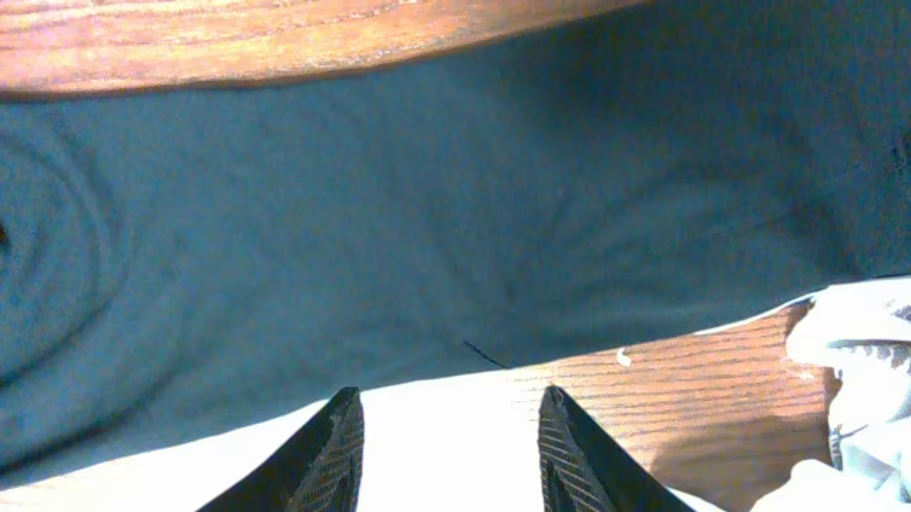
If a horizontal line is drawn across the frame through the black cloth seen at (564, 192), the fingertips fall below it.
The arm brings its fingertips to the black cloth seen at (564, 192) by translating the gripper 4.9 cm right, 1.1 cm up and 12.4 cm forward.
